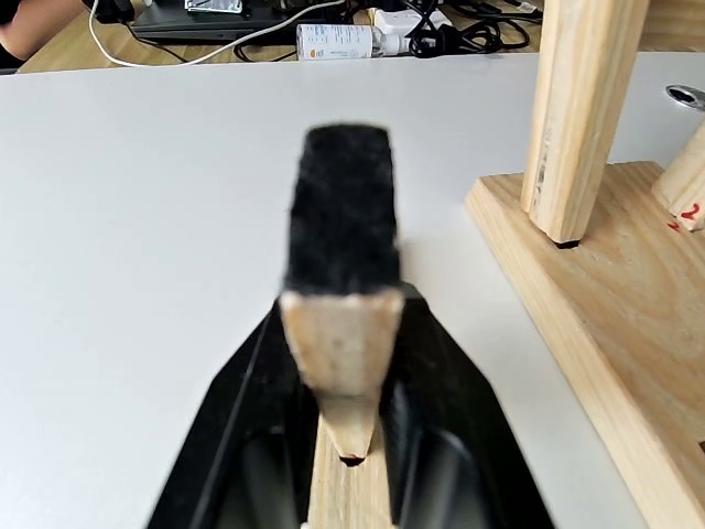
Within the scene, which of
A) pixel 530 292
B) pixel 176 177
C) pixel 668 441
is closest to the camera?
pixel 668 441

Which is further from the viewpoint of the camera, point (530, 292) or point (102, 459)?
point (530, 292)

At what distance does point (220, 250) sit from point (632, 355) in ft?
0.761

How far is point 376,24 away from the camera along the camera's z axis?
446 millimetres

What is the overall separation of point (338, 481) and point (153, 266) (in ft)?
0.550

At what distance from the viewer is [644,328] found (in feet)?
0.527

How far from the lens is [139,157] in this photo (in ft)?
0.917

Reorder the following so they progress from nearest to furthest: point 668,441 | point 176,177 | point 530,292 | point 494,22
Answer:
point 668,441
point 530,292
point 176,177
point 494,22

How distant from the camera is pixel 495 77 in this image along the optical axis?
37.9cm

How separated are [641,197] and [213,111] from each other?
35.6cm

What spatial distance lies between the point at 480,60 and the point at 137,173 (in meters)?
0.397

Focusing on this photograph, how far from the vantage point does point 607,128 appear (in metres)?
0.140

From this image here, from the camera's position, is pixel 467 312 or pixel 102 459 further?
pixel 467 312

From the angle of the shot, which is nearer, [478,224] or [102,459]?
[102,459]

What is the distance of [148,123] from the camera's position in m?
0.310

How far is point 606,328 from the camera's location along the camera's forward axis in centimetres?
16.0

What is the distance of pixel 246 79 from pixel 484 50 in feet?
0.955

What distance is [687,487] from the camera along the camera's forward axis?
122 millimetres

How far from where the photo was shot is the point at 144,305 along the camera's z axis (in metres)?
0.196

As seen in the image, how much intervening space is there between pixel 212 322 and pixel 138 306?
0.046 m

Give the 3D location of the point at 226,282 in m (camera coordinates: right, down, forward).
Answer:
(-0.077, 0.006, 0.206)

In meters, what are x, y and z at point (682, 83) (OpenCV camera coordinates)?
(0.390, -0.223, 0.383)

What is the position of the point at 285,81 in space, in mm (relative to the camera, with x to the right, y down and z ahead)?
(-70, -209, 366)
